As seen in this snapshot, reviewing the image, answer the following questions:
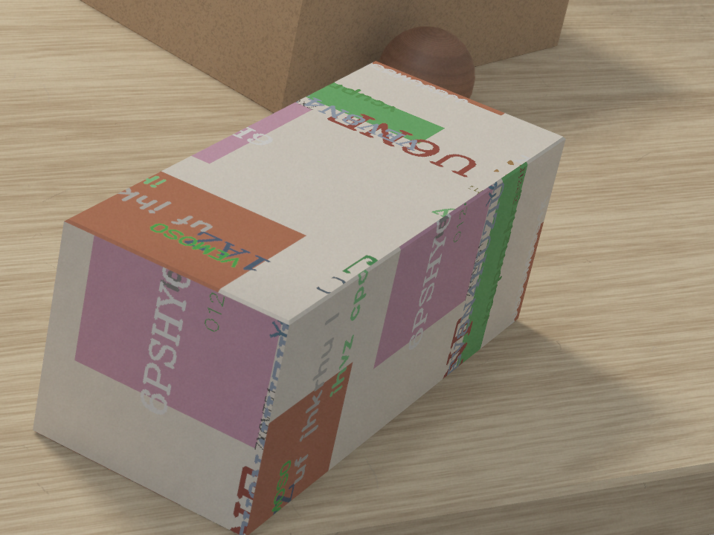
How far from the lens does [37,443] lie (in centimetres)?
63.5

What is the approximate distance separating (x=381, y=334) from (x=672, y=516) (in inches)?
4.90

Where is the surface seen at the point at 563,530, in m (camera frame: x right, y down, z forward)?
(0.064, 0.082, 0.678)

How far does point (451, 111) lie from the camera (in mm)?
727

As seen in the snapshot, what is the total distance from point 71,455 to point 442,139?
0.533 ft

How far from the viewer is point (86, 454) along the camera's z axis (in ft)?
2.074

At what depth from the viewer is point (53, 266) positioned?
28.71 inches

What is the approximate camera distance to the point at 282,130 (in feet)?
2.255

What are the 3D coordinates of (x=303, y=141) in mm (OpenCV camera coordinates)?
(-17, -39, 683)

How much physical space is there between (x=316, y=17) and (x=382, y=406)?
9.26 inches

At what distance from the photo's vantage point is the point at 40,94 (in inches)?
33.30

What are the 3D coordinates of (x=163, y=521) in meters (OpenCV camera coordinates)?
(-0.054, 0.071, 0.614)

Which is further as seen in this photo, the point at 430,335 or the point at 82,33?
the point at 82,33

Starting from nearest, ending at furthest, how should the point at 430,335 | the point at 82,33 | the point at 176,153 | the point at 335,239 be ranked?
the point at 335,239 < the point at 430,335 < the point at 176,153 < the point at 82,33

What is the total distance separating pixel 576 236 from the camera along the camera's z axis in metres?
0.828

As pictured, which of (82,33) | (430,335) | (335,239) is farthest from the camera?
(82,33)

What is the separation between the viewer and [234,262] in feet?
1.982

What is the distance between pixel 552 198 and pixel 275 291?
11.01 inches

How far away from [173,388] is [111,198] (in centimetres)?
5.9

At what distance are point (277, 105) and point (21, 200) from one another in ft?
0.461

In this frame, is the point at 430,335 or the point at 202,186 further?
the point at 430,335

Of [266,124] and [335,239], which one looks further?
[266,124]

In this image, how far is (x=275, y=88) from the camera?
86.8 cm
